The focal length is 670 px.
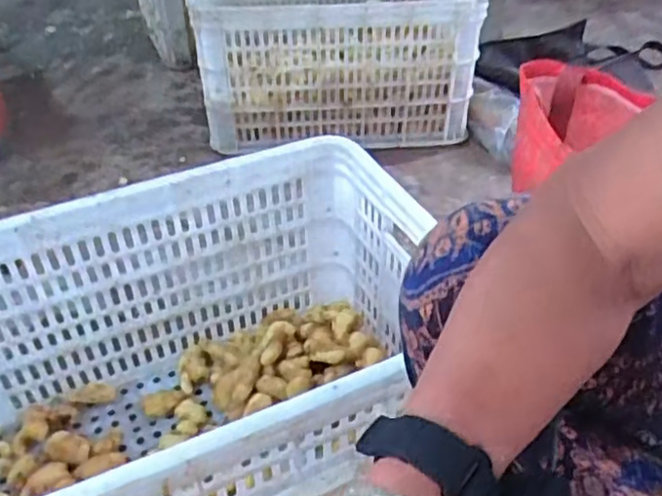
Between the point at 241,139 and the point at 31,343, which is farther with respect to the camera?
the point at 241,139

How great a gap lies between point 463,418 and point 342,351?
0.52m

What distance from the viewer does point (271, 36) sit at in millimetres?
1141

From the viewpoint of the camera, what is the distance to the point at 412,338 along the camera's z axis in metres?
0.43

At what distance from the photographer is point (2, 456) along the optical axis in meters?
0.78

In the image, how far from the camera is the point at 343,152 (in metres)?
0.78

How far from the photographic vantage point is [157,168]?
4.053ft

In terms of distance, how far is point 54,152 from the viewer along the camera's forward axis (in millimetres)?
1305

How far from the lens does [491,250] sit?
1.115ft

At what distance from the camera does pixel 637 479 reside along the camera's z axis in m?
0.39

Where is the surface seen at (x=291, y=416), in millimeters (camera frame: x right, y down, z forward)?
(-30, 128, 505)

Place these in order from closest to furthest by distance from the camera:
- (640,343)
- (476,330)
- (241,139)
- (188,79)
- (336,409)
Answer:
(476,330), (640,343), (336,409), (241,139), (188,79)

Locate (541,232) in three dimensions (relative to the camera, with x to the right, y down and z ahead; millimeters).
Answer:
(104, -7, 330)

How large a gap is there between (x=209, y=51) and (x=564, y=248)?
0.93m

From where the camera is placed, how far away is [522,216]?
341mm

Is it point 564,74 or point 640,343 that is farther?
point 564,74

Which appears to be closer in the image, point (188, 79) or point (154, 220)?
point (154, 220)

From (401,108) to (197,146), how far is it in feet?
1.29

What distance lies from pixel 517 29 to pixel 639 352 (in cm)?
175.3

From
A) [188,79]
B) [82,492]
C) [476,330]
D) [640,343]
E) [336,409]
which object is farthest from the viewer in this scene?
[188,79]

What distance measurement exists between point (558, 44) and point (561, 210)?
1.32 meters

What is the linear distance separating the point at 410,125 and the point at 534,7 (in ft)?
3.08

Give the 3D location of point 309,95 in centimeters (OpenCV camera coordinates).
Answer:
(-3.7, -27.1, 120.7)
